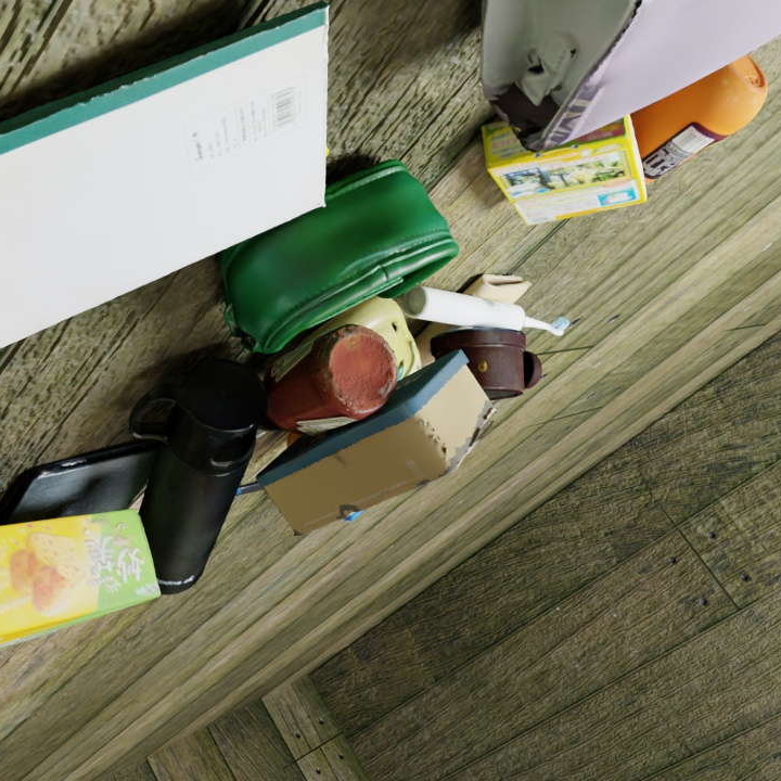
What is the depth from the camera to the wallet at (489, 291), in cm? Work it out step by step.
Edges: (419, 360), (530, 282)
Physical size parallel to the image plane ~ 12.4 cm
Size in pixels = sqrt((530 - 419)**2 + (360 - 282)**2) = 136 px
Focal length ~ 1000 px
Depth = focal length * physical size / size in pixels = 1000 * 12.4 / 136 = 91.2 cm
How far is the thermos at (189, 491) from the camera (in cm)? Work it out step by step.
Edges: (239, 363), (163, 594)
Physical size parallel to the image plane ~ 18.2 cm
Size in pixels = sqrt((239 - 163)**2 + (594 - 363)**2) = 243 px
Depth = focal length * physical size / size in pixels = 1000 * 18.2 / 243 = 74.9 cm
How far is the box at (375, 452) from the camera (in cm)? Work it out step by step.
Edges: (278, 512), (483, 393)
Physical size parallel to the image plane ~ 16.4 cm
Size in pixels = sqrt((483 - 278)**2 + (512 - 393)**2) = 237 px
Depth = focal length * physical size / size in pixels = 1000 * 16.4 / 237 = 69.2 cm
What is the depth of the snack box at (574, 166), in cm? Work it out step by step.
Edges: (486, 170), (642, 170)
Physical size parallel to the image plane ~ 10.3 cm
Size in pixels = 642 - 486 = 156 px
Depth = focal length * physical size / size in pixels = 1000 * 10.3 / 156 = 66.0 cm
